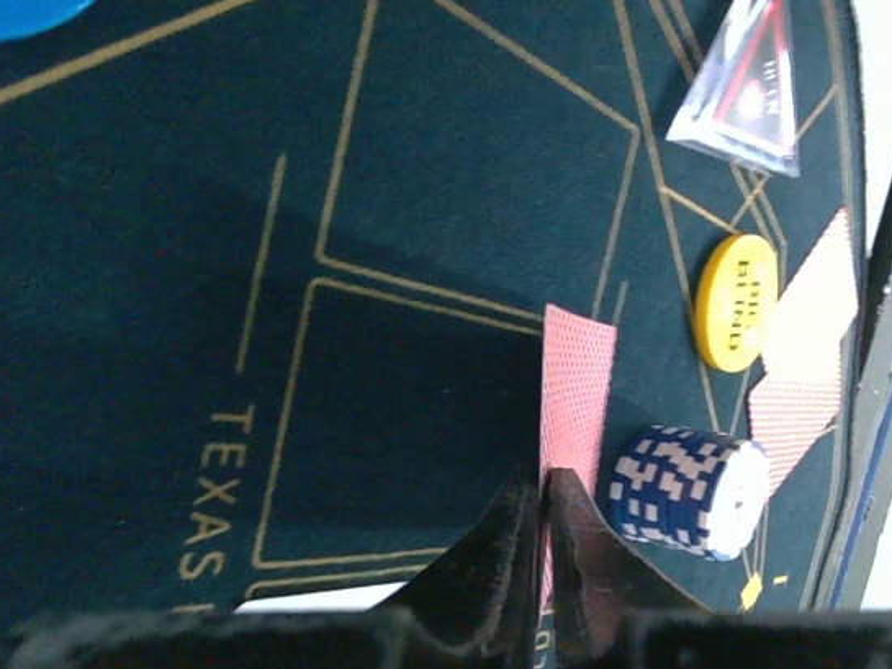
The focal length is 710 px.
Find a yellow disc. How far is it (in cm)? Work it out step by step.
Position in the image: (737, 295)
Edges: (714, 367), (755, 236)
Size in the image = √((755 − 714)² + (367 − 236)²) = 137 px
True size ≈ 5.0 cm
Depth = focal length × true size / size in the image = 710 × 5.0 / 137 = 25.9 cm
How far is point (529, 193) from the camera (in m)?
0.176
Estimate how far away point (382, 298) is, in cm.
15.1
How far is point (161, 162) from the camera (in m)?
0.114
